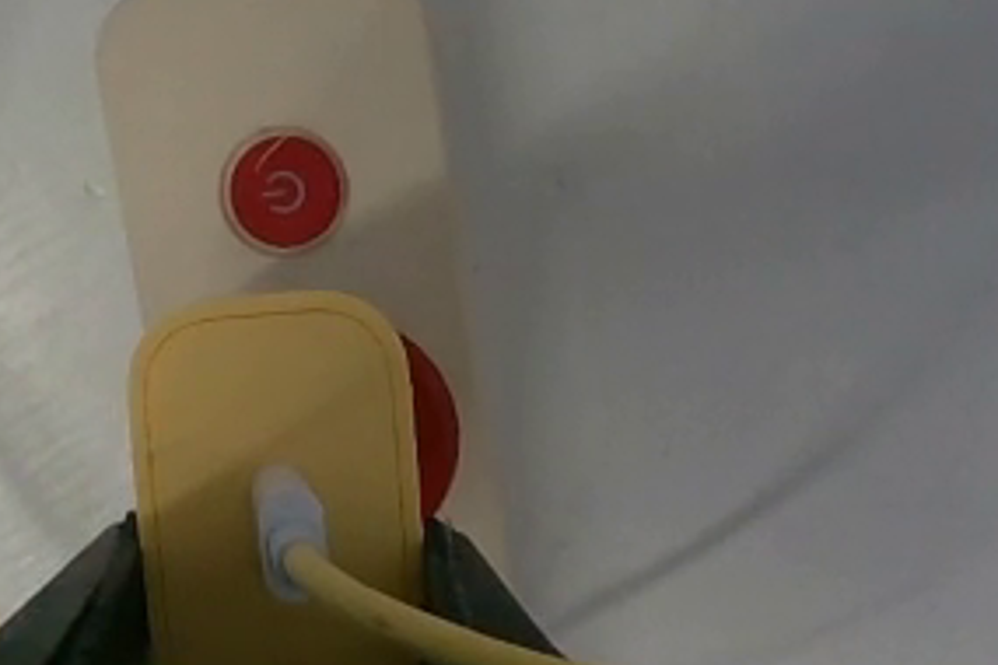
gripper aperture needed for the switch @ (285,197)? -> 0.016 metres
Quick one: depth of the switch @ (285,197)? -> 0.188 metres
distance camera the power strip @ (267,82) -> 0.187 metres
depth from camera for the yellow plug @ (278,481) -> 0.133 metres
